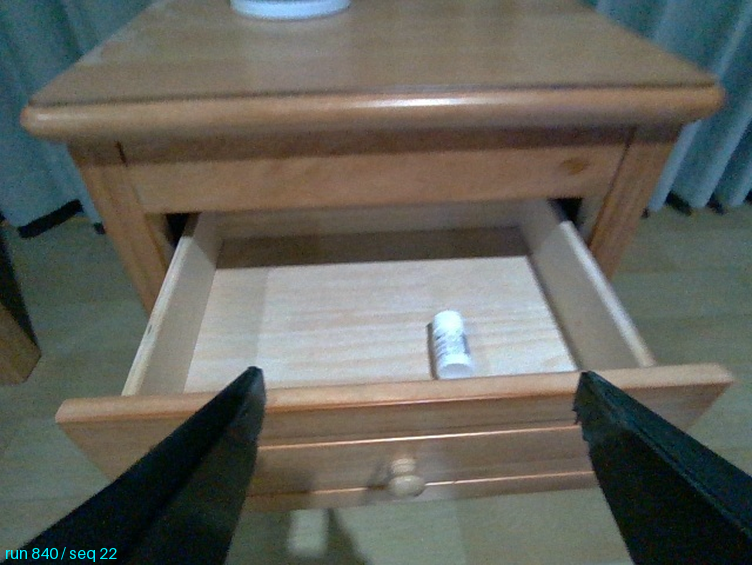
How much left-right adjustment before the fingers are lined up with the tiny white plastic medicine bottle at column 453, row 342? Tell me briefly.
Something like 2.1 inches right.

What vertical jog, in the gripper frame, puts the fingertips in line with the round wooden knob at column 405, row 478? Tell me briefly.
6.9 inches down in the tool frame.

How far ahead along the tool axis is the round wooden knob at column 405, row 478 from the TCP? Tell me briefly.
Estimated 4.5 inches.

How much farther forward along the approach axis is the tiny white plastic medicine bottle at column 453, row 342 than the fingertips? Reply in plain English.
The tiny white plastic medicine bottle at column 453, row 342: 8.8 inches.

